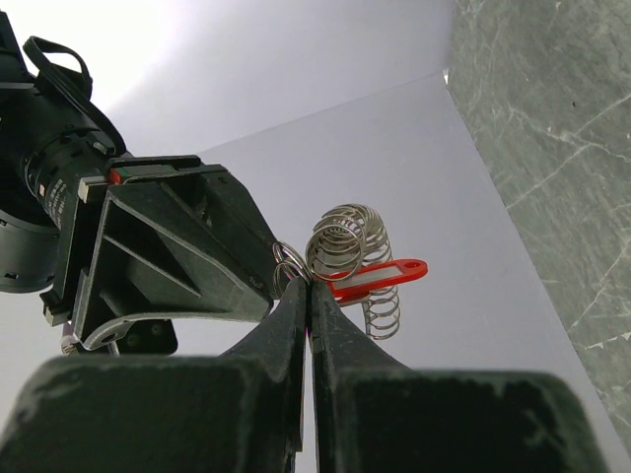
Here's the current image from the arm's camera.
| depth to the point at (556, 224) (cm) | 55.9 |
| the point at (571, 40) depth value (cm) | 41.0 |
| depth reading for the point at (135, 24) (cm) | 66.0 |
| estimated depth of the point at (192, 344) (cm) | 76.6 |
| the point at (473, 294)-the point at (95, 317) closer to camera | point at (95, 317) |
